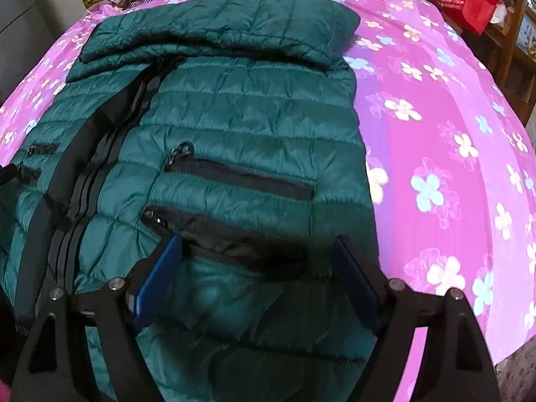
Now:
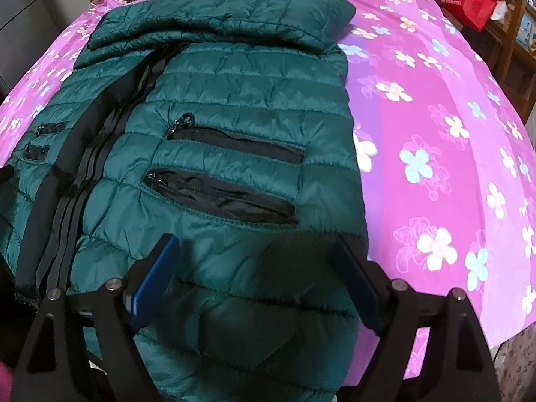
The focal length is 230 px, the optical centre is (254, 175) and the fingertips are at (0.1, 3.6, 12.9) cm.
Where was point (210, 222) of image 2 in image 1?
[215, 271]
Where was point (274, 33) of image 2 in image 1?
[277, 47]
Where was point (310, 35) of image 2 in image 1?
[316, 50]
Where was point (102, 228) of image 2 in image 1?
[100, 268]
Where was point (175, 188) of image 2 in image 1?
[176, 230]
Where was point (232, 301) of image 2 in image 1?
[242, 351]
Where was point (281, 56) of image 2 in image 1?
[285, 73]
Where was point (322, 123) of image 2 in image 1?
[333, 154]
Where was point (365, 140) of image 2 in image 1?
[376, 166]
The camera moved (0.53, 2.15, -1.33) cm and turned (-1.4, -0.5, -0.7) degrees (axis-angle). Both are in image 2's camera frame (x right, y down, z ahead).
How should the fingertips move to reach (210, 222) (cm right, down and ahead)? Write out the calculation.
Match in image 1: (215, 271)
Lens distortion: too large to triangulate
Depth ≈ 13.5 cm
Right of the camera = (x - centre x) * depth / focal length = (210 - 254) * 13.5 / 230 = -2.6 cm
Down from the camera = (y - centre y) * depth / focal length = (222 - 175) * 13.5 / 230 = 2.8 cm
From the fingertips = (right, down, depth) - fingertips = (-2.6, 2.8, 13.5) - (0.1, 3.6, 12.9) = (-2.7, -0.8, 0.6) cm
Between the fingers? maybe
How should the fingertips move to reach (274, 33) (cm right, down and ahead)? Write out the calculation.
Match in image 1: (277, 47)
Lens distortion: too large to triangulate
Depth ≈ 21.6 cm
Right of the camera ≈ 2.1 cm
Down from the camera ≈ -15.6 cm
From the fingertips = (right, down, depth) - fingertips = (2.1, -15.6, 21.6) - (0.1, 3.6, 12.9) = (2.0, -19.2, 8.7) cm
Between the fingers? no
